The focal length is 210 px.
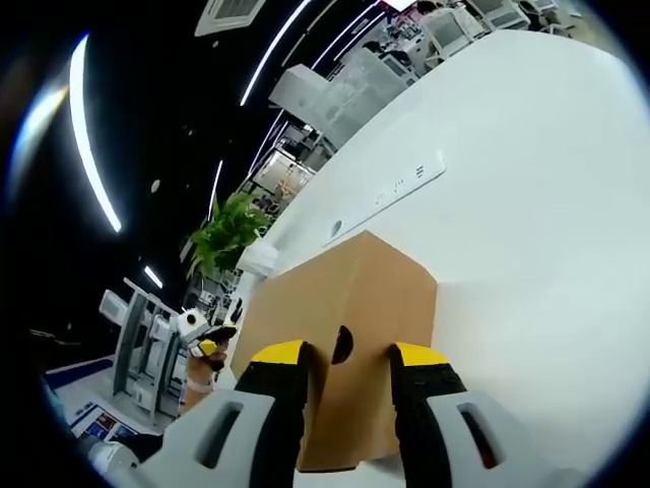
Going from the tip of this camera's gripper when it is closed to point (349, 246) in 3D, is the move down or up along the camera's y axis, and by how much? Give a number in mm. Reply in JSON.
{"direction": "up", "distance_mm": 57}

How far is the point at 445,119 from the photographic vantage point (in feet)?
1.00

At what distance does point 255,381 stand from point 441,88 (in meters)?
0.61

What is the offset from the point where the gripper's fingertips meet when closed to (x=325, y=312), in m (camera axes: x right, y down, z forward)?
(-0.019, -0.015, 0.001)

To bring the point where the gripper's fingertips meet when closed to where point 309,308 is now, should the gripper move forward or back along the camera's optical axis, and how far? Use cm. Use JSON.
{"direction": "forward", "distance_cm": 2.2}

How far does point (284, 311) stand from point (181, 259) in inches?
213.84

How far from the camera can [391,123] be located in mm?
523

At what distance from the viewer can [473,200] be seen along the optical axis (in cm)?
19.1

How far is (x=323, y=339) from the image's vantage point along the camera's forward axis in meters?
0.12

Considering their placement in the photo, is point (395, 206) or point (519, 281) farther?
point (395, 206)

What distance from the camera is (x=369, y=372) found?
0.11 m

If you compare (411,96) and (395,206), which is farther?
(411,96)

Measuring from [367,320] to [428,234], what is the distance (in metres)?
0.15

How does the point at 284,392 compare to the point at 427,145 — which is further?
the point at 427,145

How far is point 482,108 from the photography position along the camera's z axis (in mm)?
226

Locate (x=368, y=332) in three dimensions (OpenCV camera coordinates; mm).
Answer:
(17, 49, 117)

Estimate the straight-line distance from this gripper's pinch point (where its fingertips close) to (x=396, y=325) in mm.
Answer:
28

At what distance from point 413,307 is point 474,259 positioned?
7.5 cm

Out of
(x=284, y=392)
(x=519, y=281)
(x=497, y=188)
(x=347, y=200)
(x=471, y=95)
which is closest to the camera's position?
(x=284, y=392)

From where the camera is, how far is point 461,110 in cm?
27.3

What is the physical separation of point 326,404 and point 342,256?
97mm

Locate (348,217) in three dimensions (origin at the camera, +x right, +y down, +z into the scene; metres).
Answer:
(0.021, -0.064, 0.436)

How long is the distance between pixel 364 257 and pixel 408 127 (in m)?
0.42

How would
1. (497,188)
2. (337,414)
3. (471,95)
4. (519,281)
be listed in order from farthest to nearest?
(471,95)
(497,188)
(519,281)
(337,414)

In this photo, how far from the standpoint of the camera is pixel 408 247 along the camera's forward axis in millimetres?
248

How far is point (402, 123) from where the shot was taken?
45.8 cm

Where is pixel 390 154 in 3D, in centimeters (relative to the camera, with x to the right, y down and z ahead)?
(11.3, -20.5, 42.4)
